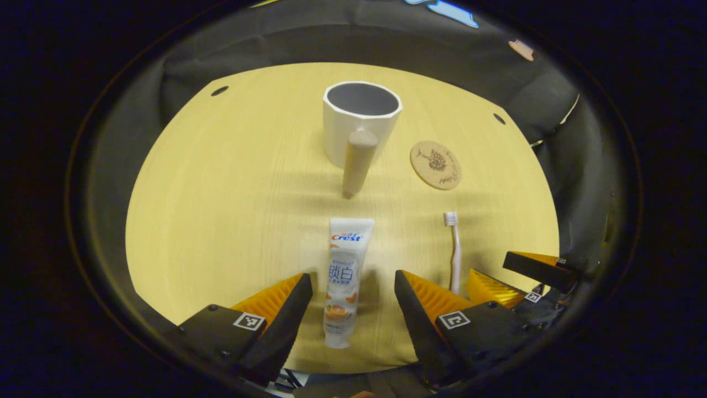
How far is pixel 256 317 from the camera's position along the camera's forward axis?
2.73 inches

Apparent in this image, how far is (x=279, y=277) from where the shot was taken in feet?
0.56

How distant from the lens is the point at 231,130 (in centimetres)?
23.4

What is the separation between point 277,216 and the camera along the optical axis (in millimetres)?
198

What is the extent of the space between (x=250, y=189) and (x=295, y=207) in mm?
71

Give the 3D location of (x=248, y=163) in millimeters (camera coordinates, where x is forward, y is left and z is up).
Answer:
(217, 152, 64)

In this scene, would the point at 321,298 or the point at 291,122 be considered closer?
the point at 321,298

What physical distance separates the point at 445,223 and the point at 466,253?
6.5 centimetres

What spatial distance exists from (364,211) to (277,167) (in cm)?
13.5

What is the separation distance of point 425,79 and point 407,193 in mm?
486

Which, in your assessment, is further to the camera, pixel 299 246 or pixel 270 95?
pixel 270 95

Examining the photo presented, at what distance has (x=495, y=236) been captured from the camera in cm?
22.9

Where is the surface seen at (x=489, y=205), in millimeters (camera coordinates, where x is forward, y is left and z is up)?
(248, -241, -7)

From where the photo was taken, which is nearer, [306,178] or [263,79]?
[306,178]

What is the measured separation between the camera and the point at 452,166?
0.26 metres

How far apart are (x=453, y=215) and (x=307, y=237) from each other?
0.637 ft

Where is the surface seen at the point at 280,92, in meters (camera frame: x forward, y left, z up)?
(0.284, 0.157, 0.267)

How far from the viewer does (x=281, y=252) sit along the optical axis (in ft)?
0.60

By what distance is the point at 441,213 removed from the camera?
226 millimetres

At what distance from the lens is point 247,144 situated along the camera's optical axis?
0.745ft

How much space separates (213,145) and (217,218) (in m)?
0.15
